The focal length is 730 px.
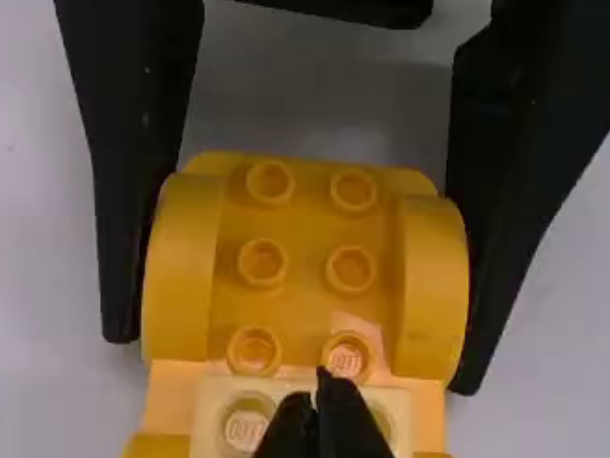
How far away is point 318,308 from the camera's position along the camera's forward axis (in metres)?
0.123

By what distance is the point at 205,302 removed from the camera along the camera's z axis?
0.118m

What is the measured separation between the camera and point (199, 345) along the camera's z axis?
0.391ft

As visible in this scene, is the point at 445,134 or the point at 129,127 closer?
the point at 129,127

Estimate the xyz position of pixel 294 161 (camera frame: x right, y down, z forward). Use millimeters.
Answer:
(-2, -12, 130)

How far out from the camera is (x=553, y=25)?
106mm

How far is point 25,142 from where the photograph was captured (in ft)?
0.534

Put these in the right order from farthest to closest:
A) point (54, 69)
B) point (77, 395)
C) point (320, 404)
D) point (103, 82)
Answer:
point (54, 69) > point (77, 395) > point (103, 82) > point (320, 404)

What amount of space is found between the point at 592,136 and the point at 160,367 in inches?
3.06

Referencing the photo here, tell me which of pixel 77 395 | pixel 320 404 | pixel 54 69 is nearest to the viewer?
pixel 320 404

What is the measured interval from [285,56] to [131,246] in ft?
0.246

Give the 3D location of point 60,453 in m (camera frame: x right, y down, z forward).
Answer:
(-0.045, 0.041, 0.139)

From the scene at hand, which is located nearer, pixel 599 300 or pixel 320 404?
pixel 320 404

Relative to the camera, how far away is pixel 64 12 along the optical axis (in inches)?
4.15

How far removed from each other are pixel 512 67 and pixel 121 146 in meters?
0.066

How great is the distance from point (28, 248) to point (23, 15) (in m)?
0.062

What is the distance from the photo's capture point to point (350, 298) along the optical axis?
124 millimetres

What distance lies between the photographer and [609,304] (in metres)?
0.159

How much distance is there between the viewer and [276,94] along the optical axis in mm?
173

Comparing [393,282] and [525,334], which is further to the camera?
[525,334]

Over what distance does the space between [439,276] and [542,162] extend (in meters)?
0.025

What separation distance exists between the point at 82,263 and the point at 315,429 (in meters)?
0.086

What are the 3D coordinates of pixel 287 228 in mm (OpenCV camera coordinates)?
(-3, 0, 125)
